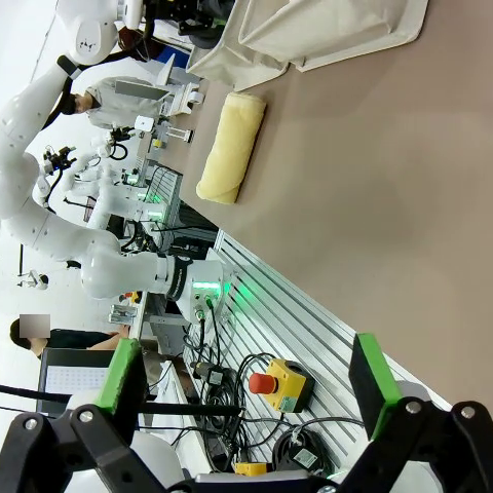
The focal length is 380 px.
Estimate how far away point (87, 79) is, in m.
4.432
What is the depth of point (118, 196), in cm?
204.2
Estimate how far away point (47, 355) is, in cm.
119.1
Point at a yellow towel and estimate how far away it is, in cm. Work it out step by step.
Location: (241, 115)
Edge pixels: (214, 200), (249, 94)
Apparent size = √((249 - 214)² + (200 - 94)²) = 112 px
Actual size ≈ 20.6 cm
Distance from the camera = focal length · actual size / apparent size = 380 · 20.6 / 112 = 69.9 cm
